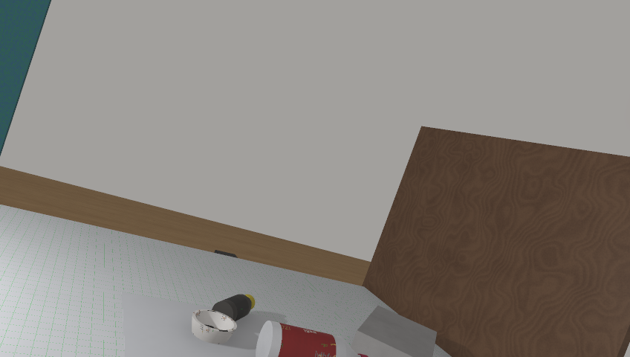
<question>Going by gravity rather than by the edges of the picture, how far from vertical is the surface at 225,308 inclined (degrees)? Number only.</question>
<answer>1</answer>
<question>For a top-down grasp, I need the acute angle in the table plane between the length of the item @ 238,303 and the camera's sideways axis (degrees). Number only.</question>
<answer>72</answer>
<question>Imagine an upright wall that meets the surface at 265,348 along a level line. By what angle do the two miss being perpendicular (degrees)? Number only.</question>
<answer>90</answer>
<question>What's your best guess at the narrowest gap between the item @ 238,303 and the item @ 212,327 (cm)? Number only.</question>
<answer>0.5</answer>
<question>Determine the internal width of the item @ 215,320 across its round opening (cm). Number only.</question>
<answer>6.4</answer>
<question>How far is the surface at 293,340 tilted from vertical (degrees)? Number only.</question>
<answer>47</answer>
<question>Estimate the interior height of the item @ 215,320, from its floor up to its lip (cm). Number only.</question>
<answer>2.2</answer>
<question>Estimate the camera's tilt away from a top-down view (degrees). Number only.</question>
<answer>87</answer>
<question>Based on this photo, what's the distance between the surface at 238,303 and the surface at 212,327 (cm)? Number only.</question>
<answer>6.2</answer>
